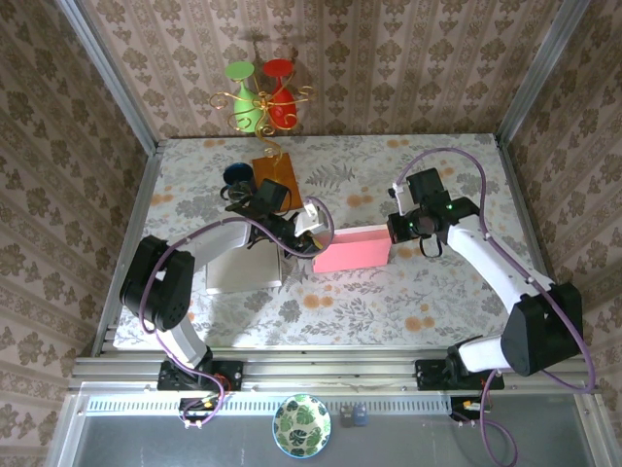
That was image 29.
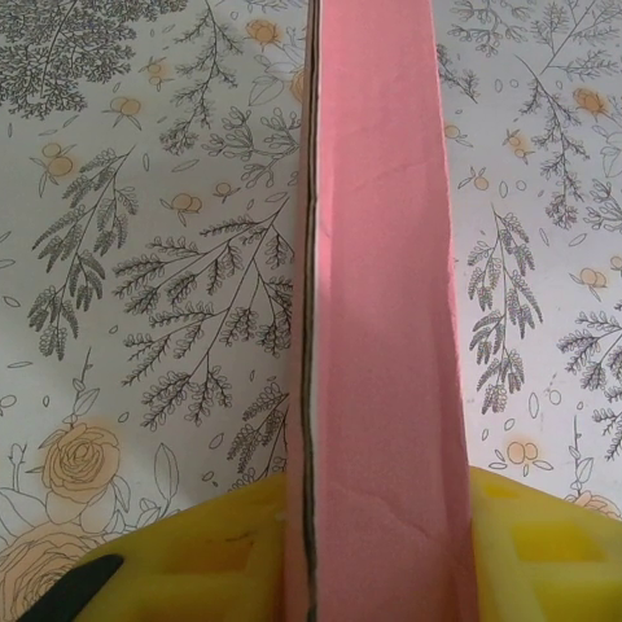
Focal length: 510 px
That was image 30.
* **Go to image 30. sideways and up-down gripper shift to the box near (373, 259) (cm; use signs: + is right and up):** (0, 4)
